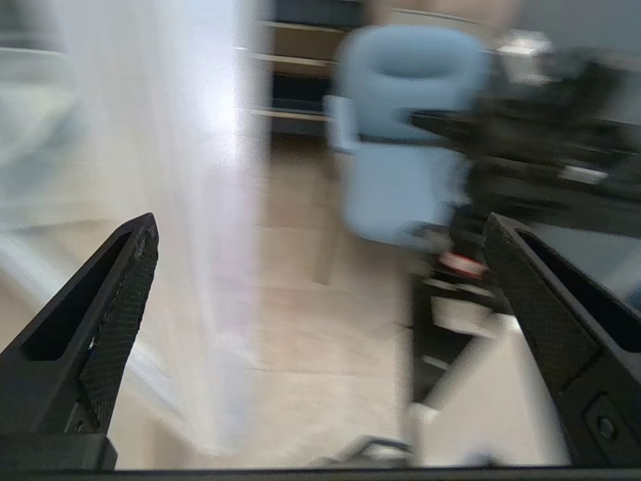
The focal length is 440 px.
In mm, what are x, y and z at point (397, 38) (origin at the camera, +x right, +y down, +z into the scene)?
(253, -673, 1467)

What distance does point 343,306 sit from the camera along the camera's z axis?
5.331 ft

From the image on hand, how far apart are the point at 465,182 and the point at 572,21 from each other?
136.5cm

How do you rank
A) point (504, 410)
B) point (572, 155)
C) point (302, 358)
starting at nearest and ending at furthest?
point (504, 410) < point (572, 155) < point (302, 358)

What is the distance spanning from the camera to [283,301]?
1577mm

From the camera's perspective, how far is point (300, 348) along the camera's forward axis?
4.811ft

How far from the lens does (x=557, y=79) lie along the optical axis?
477 mm

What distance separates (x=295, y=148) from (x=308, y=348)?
112.8 centimetres

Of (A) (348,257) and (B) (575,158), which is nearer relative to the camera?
(B) (575,158)

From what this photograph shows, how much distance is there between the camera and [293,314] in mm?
1551

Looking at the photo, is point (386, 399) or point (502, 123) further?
point (386, 399)

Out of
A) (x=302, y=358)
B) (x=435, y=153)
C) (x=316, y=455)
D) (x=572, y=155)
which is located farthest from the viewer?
(x=435, y=153)

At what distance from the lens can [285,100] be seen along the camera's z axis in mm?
2027

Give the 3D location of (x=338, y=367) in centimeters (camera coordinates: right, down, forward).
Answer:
(5.6, 42.4, 145.0)

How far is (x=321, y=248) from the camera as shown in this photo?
1.800m

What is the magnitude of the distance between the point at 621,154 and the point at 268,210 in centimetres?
149.8

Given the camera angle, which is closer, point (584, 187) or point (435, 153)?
point (584, 187)

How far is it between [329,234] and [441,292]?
4.107ft

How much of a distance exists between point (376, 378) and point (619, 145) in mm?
1124

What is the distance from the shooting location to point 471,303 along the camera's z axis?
0.620m

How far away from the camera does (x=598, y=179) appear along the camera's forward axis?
1.711 feet

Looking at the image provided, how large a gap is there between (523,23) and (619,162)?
1501 mm

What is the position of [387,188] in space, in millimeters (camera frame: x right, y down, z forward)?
(225, -180, 1503)
